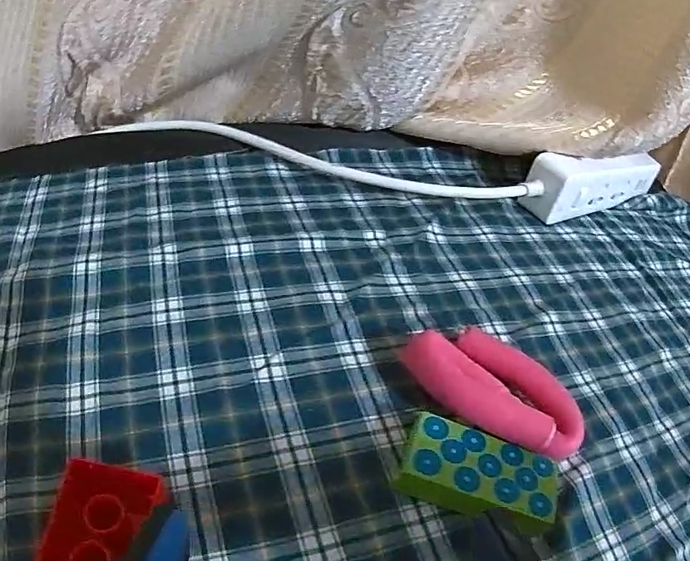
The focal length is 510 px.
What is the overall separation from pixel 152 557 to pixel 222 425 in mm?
95

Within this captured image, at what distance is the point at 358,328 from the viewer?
0.756 feet

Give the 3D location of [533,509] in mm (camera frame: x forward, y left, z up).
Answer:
(161, -69, -79)

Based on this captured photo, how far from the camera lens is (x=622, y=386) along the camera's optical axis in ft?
0.780

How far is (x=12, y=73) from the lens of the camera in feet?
0.851

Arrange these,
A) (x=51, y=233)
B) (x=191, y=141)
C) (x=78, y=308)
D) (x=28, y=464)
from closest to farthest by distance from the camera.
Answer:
(x=28, y=464), (x=78, y=308), (x=51, y=233), (x=191, y=141)

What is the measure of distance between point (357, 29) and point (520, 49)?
0.164 metres

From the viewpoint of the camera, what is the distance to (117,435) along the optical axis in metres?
0.168

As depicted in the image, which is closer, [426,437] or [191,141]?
[426,437]

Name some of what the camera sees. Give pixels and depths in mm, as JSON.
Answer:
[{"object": "white power strip", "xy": [592, 194], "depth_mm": 354}, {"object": "red brick", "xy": [93, 530], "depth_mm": 122}, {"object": "pink curved toy", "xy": [492, 389], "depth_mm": 189}]

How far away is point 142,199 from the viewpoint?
279 mm

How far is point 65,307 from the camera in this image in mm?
209

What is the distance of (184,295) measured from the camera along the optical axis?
226 millimetres

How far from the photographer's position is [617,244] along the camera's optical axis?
35.2 cm

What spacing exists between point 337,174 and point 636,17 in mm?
262

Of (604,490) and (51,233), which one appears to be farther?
(51,233)

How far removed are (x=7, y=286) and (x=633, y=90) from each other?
40.6cm

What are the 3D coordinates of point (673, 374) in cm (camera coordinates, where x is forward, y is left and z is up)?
(25.3, -19.4, -4.6)
